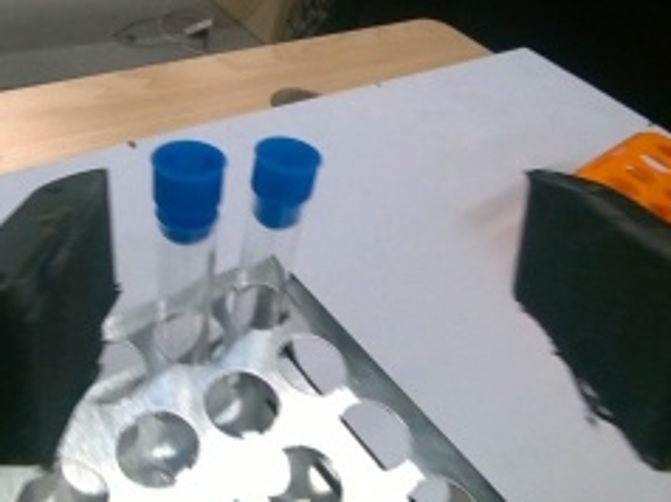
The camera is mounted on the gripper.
### To protect a centred gripper from the blue-capped tube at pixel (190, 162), on which side should a bumper pad go, right or left?
Left

### Which side should I shove the blue-capped tube from, left or right, so it slides out of the frame across the more distant side edge?
Left

